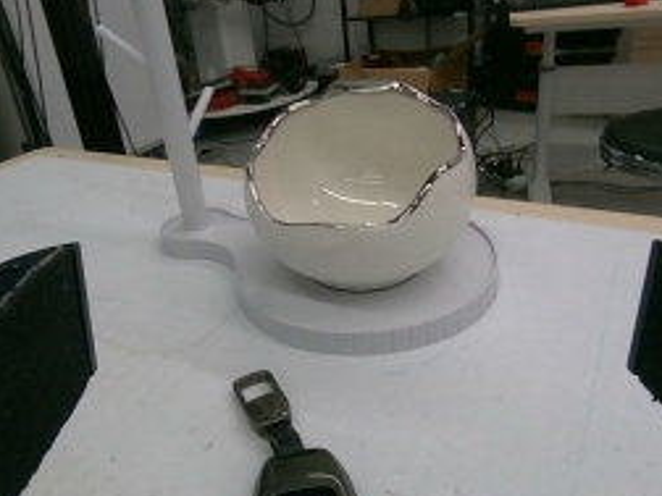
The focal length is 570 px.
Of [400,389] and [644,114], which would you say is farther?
[644,114]

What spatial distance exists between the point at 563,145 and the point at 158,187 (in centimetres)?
198.0

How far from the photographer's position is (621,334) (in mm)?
309

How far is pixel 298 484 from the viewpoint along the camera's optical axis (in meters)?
0.218

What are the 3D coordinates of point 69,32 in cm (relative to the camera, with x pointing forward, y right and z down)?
(119.1, -56.5, -46.5)

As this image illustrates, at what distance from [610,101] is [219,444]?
7.118 feet

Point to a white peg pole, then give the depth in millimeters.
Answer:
(161, 72), 388 millimeters

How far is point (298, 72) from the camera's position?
11.249ft

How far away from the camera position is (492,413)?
268 millimetres

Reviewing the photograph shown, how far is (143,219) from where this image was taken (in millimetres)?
495

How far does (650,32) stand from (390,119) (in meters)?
2.226

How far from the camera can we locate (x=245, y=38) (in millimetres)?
3434

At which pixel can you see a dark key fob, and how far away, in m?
(308, 489), 0.216 m

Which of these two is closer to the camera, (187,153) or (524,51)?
(187,153)

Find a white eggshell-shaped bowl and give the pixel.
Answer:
(361,198)

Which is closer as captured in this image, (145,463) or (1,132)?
(145,463)

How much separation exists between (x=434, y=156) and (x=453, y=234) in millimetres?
59

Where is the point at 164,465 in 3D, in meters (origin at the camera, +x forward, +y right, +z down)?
(0.253, -0.075, 0.098)

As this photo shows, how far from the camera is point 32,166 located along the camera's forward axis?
68.1 cm

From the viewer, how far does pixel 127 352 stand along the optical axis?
1.074 ft
